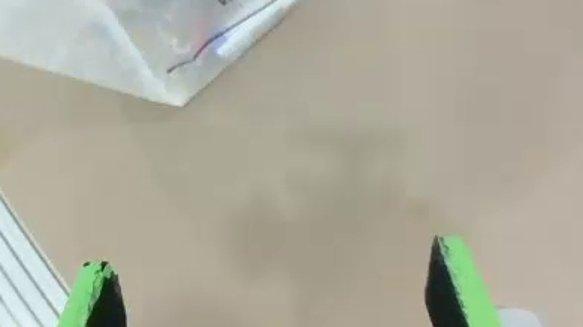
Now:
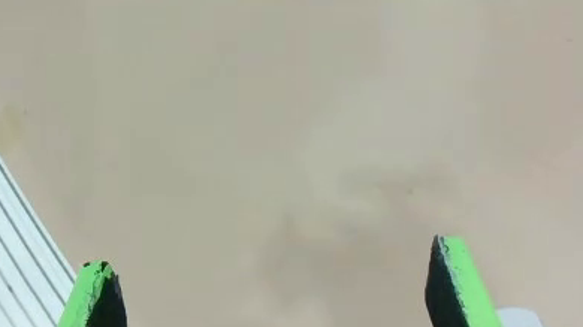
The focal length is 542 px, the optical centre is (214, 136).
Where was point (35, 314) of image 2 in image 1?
[23, 320]
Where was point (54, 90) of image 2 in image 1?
[42, 101]
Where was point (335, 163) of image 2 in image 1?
[340, 178]
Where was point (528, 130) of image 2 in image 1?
[533, 144]
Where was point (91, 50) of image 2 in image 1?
hidden
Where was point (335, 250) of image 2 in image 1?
[340, 266]
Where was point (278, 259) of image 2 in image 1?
[282, 276]
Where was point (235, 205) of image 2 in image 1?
[237, 222]
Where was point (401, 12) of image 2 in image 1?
[407, 21]
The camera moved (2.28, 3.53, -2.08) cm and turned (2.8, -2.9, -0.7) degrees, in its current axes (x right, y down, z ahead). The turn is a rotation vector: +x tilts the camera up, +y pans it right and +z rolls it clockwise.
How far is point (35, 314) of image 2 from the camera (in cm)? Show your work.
Same point in image 1: (23, 320)
Lens distortion: too large to triangulate
Depth ≈ 66.5 cm
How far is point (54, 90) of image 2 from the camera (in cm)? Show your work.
Same point in image 1: (42, 101)
Lens distortion: too large to triangulate
Depth ≈ 52.7 cm
